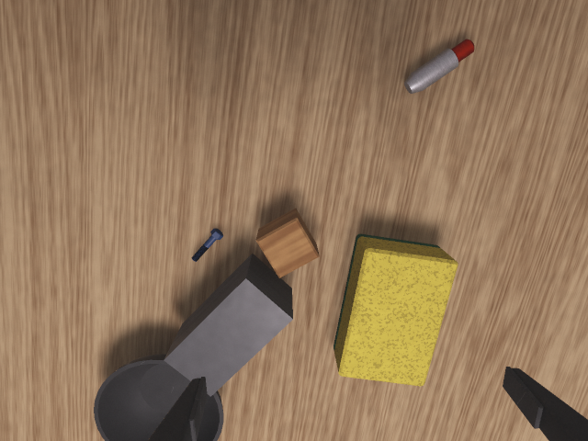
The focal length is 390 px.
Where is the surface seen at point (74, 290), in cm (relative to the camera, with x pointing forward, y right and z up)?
(29.2, -16.5, -5.3)

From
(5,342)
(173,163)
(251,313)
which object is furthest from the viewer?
(5,342)

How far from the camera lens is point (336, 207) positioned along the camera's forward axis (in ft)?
0.916

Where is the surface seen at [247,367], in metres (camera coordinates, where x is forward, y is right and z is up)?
(0.311, -0.037, -0.118)

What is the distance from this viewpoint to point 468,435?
1.089 ft

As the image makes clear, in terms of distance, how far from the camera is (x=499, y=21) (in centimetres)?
25.0

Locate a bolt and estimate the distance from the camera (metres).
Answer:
(208,243), 0.278 metres

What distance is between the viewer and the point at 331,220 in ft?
0.924

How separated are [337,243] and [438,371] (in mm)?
139

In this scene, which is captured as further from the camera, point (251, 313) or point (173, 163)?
point (173, 163)

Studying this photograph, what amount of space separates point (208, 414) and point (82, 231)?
0.559 feet

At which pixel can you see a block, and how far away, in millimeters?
(287, 243), 253 millimeters

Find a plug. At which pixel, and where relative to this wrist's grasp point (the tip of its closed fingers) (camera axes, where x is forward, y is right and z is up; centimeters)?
[438, 66], offset (10.6, 6.9, 15.3)

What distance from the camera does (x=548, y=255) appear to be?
29.2 centimetres

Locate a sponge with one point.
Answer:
(392,310)

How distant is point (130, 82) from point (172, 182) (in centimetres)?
7.0

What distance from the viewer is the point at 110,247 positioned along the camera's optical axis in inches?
11.18

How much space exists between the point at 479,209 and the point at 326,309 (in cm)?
13.4

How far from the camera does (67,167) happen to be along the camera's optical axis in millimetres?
269

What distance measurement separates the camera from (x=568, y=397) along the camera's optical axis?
1.062ft

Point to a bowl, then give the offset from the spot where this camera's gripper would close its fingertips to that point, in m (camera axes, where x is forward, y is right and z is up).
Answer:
[147,401], offset (0.175, -0.140, -0.089)

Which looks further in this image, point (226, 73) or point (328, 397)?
point (328, 397)
